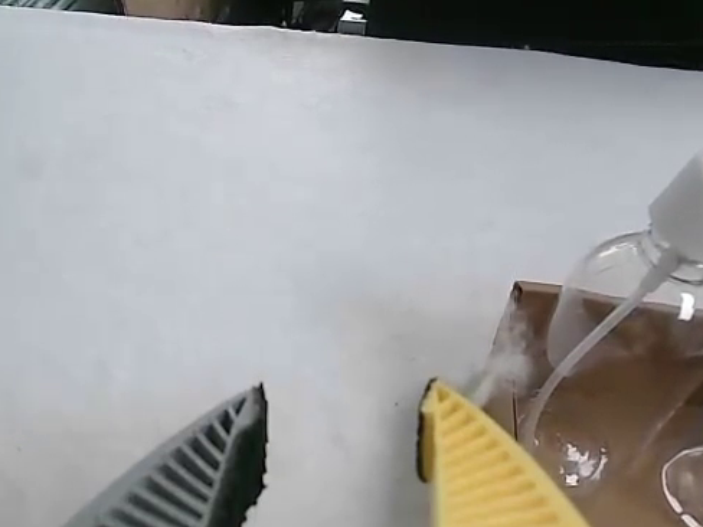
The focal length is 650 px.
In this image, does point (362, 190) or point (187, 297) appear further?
point (362, 190)

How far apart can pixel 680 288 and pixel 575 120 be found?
0.903 ft

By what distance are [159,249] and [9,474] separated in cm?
12.4

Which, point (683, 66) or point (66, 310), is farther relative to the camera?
point (683, 66)

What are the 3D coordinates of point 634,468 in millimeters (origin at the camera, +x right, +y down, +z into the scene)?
(103, 75, 243)

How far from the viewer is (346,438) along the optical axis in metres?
0.255

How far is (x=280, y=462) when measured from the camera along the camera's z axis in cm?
24.6

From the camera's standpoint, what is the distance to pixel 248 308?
0.297 meters

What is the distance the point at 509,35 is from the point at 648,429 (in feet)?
1.548

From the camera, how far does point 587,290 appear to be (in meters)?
0.183

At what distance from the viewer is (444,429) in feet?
0.430

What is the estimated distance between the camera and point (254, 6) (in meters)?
1.650

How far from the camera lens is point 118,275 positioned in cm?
30.5

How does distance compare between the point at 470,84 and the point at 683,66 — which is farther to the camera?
the point at 683,66

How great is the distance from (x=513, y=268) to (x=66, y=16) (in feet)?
1.218

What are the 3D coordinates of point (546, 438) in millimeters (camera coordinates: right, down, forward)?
(68, 62, 232)

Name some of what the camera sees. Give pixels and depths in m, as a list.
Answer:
- box (633, 519): 0.237 m

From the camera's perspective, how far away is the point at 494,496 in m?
0.109
